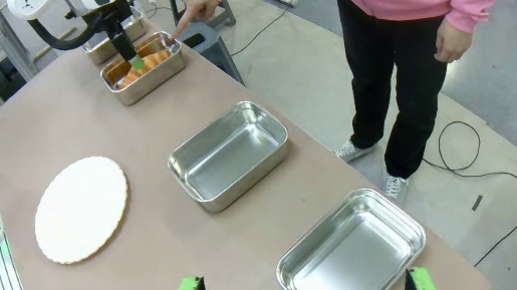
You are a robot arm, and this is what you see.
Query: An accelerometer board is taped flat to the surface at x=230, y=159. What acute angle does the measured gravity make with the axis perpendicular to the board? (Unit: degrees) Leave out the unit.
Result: 1
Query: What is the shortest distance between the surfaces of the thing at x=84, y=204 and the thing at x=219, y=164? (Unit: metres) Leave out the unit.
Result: 0.098
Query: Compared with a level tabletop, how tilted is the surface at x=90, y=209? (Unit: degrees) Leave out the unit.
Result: 1
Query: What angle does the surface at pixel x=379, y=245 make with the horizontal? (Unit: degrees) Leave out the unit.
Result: 1
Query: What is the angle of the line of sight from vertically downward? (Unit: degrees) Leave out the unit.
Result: 39
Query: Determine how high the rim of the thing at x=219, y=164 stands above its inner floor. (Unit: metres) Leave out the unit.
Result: 0.050
